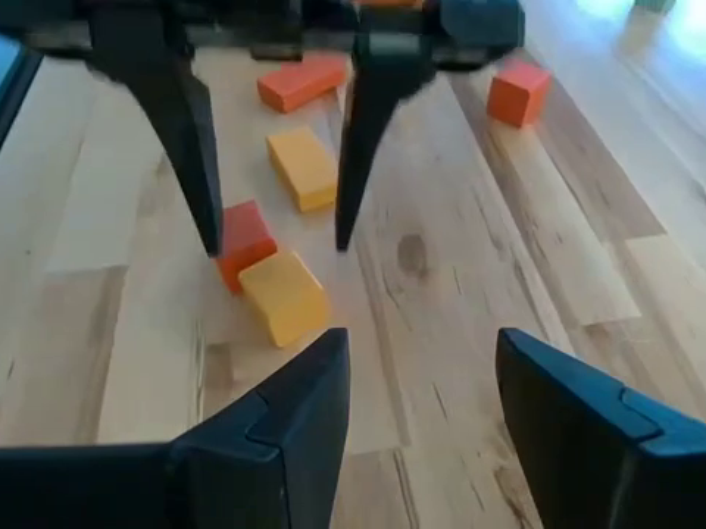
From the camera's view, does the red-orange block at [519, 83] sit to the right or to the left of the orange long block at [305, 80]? right
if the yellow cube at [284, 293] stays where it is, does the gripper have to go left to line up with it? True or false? true
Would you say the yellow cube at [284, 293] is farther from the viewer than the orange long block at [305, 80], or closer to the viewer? closer
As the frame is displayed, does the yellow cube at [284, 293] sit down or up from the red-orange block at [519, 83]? down
